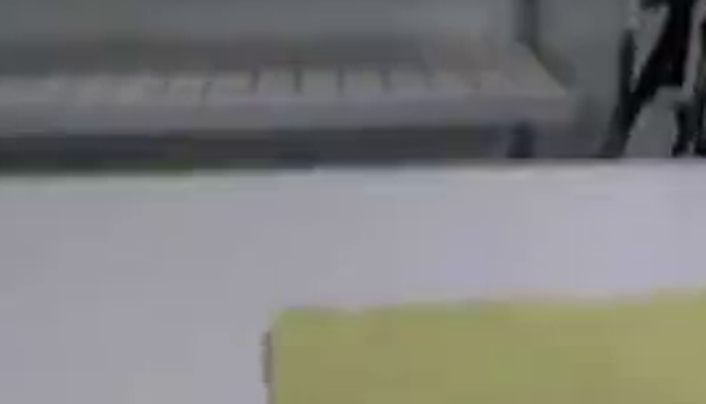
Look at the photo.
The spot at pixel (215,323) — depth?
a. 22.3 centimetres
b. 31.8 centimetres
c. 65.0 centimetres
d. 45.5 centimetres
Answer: d
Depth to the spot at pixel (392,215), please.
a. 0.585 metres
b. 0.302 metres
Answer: a
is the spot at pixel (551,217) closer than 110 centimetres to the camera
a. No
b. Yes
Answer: b
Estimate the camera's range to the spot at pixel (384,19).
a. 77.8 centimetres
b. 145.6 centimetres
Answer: b
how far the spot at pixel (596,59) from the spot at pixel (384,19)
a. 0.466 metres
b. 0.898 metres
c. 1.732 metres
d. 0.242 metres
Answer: a
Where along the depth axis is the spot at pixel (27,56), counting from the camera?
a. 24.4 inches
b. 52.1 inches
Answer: b
